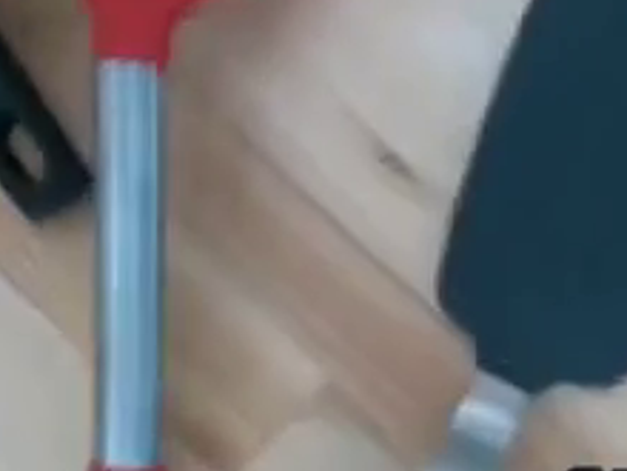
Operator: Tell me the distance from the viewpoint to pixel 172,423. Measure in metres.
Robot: 0.281 m.
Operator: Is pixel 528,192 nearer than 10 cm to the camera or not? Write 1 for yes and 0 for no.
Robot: 0
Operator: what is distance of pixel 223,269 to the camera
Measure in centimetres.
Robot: 28.3 cm.
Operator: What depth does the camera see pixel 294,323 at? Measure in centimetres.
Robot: 27.7 cm.
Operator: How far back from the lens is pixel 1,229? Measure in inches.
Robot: 11.7 in.
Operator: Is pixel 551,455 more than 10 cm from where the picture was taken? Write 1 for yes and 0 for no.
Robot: 1
